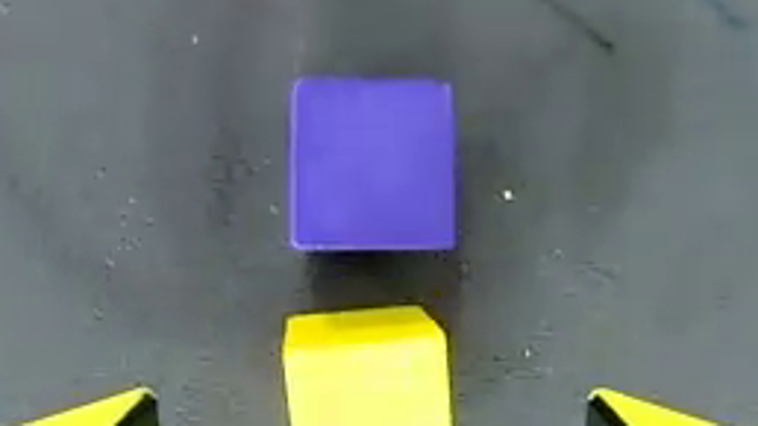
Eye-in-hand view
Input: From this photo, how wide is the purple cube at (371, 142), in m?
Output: 0.028
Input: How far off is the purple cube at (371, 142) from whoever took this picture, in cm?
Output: 10.9
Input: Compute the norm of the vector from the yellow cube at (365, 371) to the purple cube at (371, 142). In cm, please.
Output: 4.1
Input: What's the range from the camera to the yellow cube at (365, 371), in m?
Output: 0.108
